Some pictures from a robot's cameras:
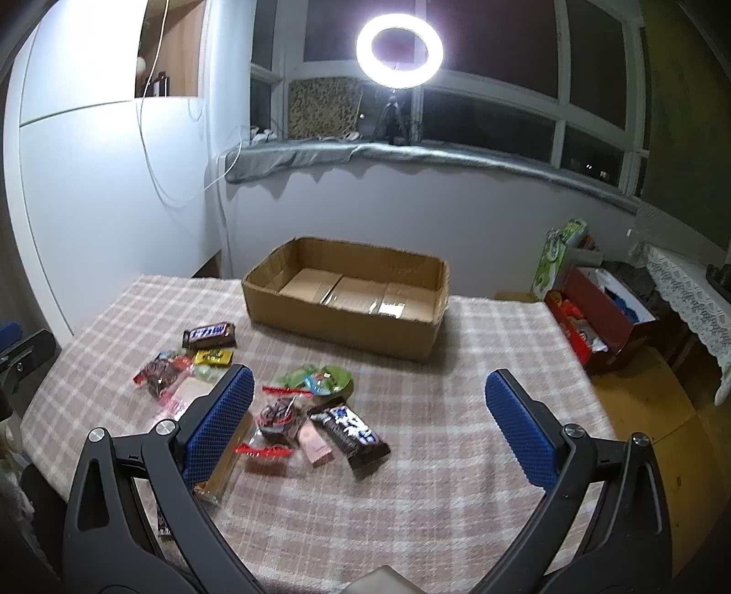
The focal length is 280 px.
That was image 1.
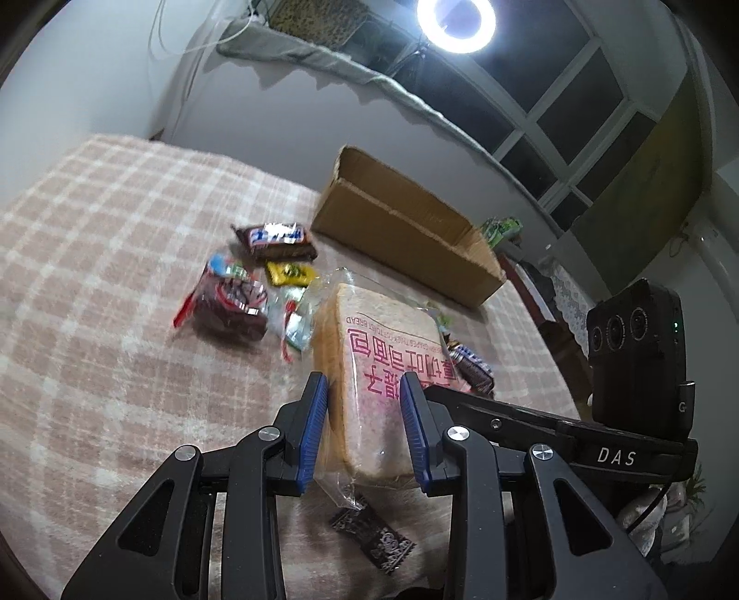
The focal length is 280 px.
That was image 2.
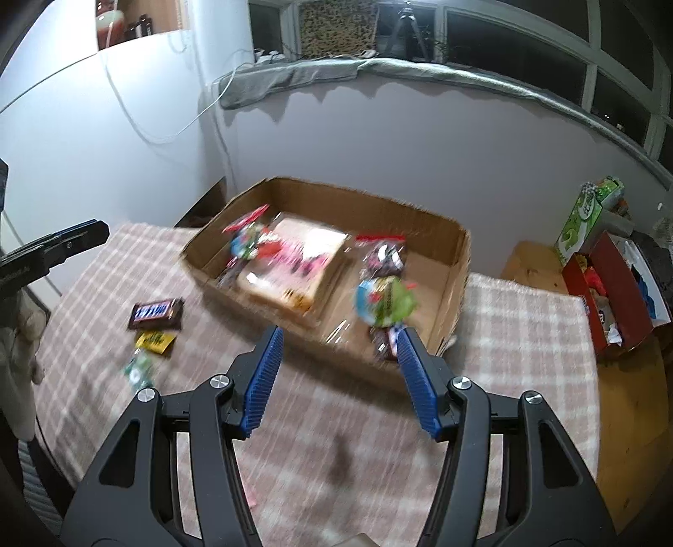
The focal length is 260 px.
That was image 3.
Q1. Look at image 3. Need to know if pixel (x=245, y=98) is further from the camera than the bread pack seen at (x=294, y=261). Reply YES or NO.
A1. YES

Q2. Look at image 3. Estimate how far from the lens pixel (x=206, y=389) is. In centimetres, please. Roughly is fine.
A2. 7 cm

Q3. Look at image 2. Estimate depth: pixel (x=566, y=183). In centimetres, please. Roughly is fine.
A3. 168 cm

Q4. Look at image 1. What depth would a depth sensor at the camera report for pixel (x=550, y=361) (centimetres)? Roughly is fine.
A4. 31 cm

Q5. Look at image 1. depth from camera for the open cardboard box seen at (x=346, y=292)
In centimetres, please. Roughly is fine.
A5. 44 cm

